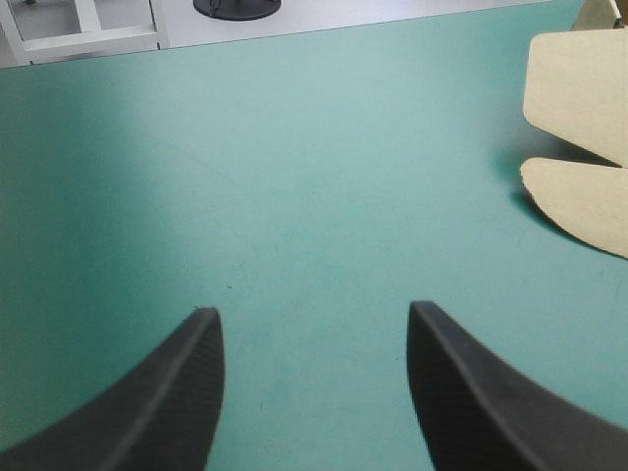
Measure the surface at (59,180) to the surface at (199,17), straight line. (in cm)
273.0 cm
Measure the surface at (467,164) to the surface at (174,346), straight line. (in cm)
43.7 cm
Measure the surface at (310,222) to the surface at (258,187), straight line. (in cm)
6.7 cm
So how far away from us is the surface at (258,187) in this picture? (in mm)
455 mm
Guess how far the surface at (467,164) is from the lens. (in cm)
48.6 cm
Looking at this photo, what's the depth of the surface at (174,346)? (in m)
0.095 m
